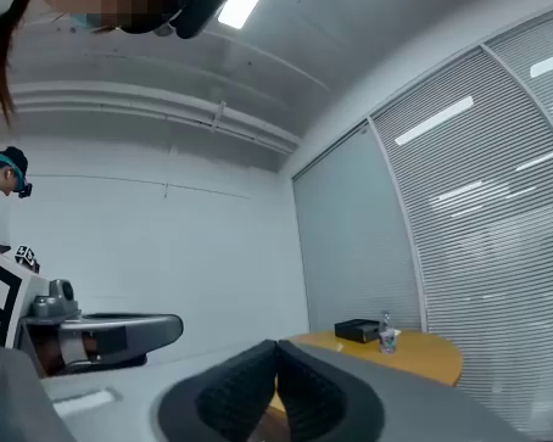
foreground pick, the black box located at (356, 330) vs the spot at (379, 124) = The black box located at (356, 330)
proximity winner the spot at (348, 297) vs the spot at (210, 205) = The spot at (348, 297)
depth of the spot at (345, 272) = 1.45 m
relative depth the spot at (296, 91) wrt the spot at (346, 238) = 0.95 m
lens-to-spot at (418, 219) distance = 1.03 m
